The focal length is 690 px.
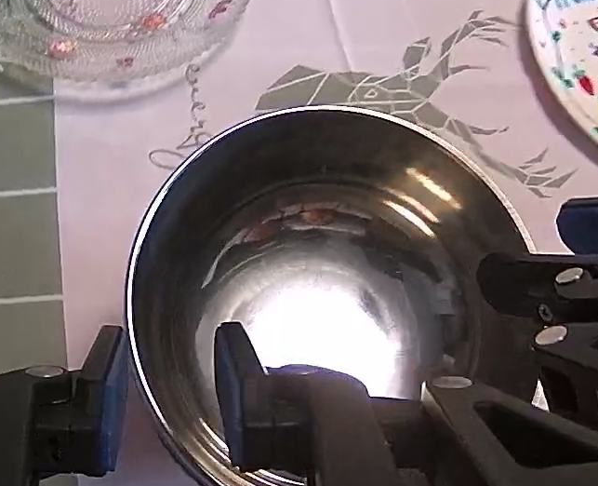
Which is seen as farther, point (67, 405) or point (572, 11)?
point (572, 11)

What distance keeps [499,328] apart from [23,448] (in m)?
0.160

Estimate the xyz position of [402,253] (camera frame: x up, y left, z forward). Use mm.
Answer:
(-4, -34, 224)

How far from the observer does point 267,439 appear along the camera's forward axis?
101mm

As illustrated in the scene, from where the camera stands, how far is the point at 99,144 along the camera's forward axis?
11.87 inches

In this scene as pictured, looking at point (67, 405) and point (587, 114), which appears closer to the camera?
point (67, 405)

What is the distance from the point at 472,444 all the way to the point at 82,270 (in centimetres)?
22.9

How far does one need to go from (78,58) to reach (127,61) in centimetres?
2.5

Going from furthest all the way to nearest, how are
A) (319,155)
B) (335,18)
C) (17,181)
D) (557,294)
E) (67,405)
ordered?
(335,18)
(17,181)
(319,155)
(557,294)
(67,405)

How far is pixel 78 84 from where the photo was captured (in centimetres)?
30.9

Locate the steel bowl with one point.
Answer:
(323, 290)

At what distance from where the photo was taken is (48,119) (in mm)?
301

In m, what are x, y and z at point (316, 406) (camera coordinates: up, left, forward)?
(-0.023, -0.003, 0.097)

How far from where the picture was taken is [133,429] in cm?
26.7

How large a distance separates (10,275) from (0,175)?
0.047m

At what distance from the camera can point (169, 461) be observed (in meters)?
0.265

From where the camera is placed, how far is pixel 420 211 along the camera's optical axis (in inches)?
8.72

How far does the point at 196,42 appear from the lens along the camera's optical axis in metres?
0.329
